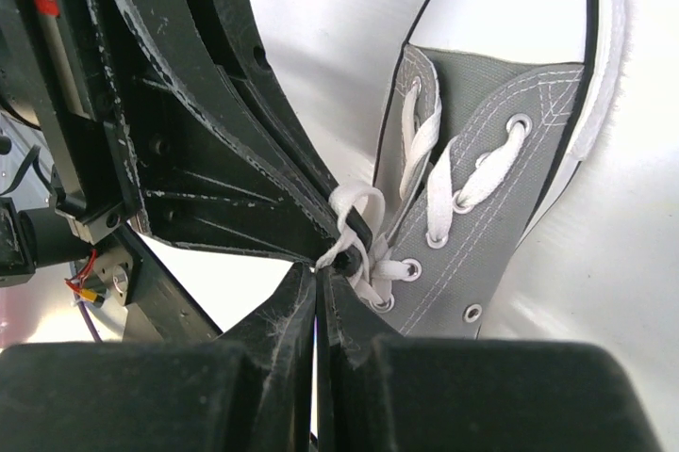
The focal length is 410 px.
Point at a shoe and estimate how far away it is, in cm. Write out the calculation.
Location: (507, 71)
Edges: (388, 106), (561, 190)
Size in the image = √((561 − 388)² + (190 − 106)²) = 192 px
True size ≈ 8.9 cm
Depth = focal length × true size ÷ size in the image = 410 × 8.9 ÷ 192 = 19.0 cm
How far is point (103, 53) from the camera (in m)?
0.113
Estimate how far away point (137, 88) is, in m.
0.123
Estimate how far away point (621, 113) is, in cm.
16.0
